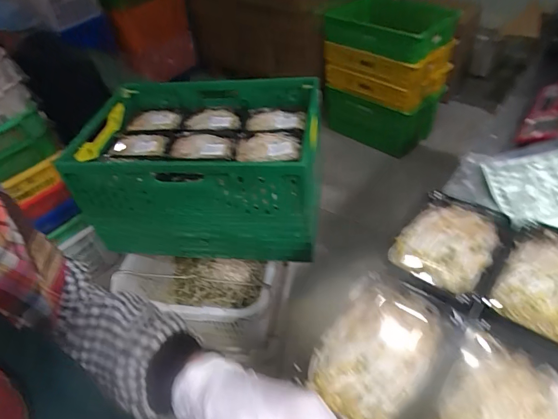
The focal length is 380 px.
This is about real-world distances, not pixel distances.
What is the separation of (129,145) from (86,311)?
86.5cm

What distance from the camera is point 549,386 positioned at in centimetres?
36.8

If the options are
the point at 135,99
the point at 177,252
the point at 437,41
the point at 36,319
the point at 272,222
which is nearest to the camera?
the point at 36,319

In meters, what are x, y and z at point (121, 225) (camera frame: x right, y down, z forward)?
(-0.434, 0.043, 1.055)

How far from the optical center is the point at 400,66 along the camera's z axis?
76.45 inches

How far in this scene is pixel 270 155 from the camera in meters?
0.982

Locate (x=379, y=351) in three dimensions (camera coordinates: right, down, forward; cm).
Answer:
(10.5, 14.9, 40.2)

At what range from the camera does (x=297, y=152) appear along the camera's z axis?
1.035 metres

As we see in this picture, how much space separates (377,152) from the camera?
2380 mm

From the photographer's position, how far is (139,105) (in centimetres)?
123.6

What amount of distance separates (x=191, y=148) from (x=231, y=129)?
0.124m

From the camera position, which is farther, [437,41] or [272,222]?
[437,41]

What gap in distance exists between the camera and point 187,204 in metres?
0.957

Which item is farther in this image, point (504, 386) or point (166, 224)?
point (166, 224)

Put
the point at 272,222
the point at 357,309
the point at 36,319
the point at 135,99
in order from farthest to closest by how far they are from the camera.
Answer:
1. the point at 135,99
2. the point at 272,222
3. the point at 357,309
4. the point at 36,319

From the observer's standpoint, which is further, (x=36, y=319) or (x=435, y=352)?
(x=435, y=352)

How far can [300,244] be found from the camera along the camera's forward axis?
0.973 m

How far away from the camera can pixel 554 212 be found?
0.757 meters

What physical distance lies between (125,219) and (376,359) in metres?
0.822

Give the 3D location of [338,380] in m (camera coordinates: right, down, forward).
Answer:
(0.060, 0.171, 0.383)

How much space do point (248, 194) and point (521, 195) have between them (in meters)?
0.572

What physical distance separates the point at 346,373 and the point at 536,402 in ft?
0.574

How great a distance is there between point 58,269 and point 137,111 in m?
1.054
